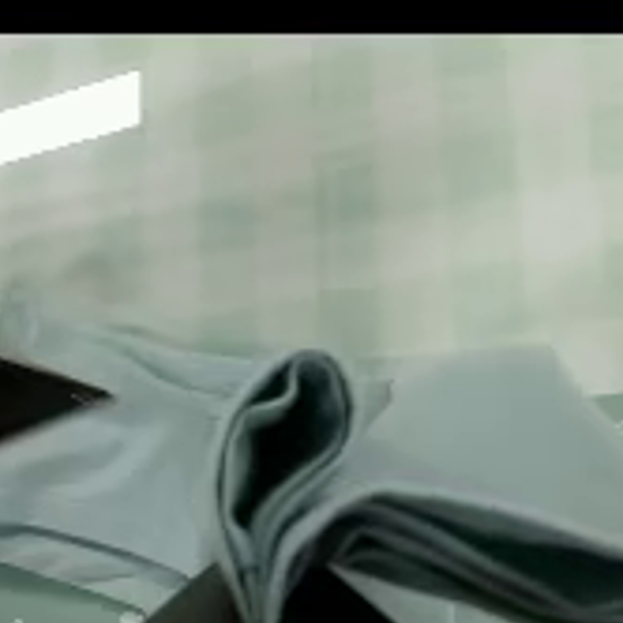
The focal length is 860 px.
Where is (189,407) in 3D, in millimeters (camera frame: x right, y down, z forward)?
(-74, 58, 516)

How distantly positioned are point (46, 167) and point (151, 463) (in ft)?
0.774

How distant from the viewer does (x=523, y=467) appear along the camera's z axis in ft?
1.378

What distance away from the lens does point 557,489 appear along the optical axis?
412 mm

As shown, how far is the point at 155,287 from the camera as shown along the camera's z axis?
0.547 meters

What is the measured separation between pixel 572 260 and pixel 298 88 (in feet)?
0.677

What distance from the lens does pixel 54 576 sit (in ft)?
1.655

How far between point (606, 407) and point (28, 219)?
400 millimetres

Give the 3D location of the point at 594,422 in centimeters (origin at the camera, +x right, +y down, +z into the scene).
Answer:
(13.9, 5.5, 43.0)

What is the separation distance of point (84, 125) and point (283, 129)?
0.154m

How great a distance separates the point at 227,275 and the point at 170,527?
0.513 ft

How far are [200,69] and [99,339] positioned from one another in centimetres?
19.3

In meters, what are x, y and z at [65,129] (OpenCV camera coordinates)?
(-0.174, -0.129, 0.615)

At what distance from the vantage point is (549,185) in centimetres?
47.9

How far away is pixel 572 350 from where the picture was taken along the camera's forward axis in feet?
1.464

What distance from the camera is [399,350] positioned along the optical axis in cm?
47.7

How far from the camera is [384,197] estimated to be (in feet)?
1.678

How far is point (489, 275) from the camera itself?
1.555ft
